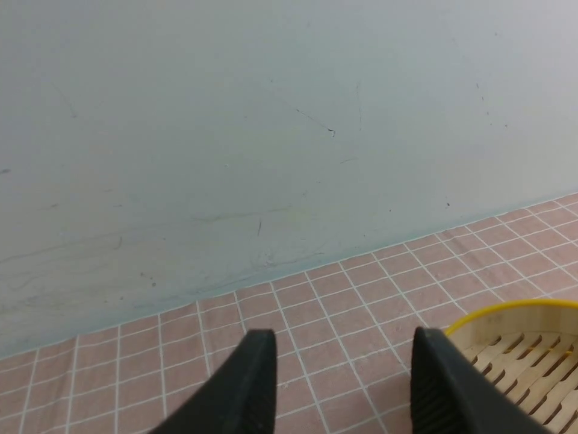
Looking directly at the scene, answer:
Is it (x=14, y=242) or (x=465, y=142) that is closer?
(x=14, y=242)

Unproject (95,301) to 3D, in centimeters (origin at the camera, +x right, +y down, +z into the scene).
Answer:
(-23.3, 10.2, 67.6)

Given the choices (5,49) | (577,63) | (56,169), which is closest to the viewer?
(5,49)

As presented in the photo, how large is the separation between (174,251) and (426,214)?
0.346 metres

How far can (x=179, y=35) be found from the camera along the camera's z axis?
1.804 ft

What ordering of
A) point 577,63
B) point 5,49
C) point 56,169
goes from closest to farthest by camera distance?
point 5,49 < point 56,169 < point 577,63

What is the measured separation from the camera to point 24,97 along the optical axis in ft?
1.774

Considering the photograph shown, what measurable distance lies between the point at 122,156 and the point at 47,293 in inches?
7.69

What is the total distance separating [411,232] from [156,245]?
337 mm

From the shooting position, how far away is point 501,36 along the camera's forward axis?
652 mm

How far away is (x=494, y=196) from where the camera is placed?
77.3cm

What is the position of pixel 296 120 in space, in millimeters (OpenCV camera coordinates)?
(9, -111, 632)

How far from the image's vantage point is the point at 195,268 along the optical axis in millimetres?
691

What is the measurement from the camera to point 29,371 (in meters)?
0.632

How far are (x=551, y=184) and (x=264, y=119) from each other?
451mm

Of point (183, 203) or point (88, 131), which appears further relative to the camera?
point (183, 203)

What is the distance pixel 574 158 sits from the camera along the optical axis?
771 millimetres

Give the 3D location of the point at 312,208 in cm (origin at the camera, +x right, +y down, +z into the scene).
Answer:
(3.1, -1.1, 70.0)

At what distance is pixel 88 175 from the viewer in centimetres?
59.5

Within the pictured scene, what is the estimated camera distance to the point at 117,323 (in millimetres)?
690

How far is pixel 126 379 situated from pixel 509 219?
0.521 meters

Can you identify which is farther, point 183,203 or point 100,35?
point 183,203

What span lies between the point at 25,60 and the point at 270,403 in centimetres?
51.4
